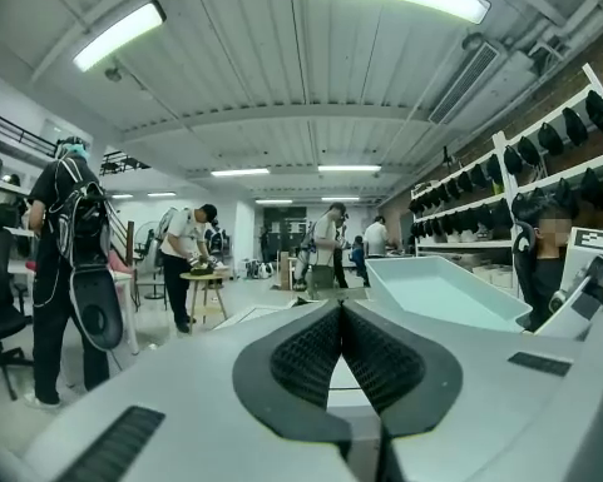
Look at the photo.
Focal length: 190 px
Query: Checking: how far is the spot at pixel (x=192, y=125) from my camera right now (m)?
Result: 2.551
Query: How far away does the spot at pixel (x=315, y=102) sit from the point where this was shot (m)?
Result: 2.286
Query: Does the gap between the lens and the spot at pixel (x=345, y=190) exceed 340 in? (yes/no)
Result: No
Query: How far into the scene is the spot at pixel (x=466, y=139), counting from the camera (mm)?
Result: 2064
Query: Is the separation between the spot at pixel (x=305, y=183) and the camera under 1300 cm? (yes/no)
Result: Yes
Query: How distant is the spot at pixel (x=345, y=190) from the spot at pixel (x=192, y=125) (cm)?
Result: 444.3
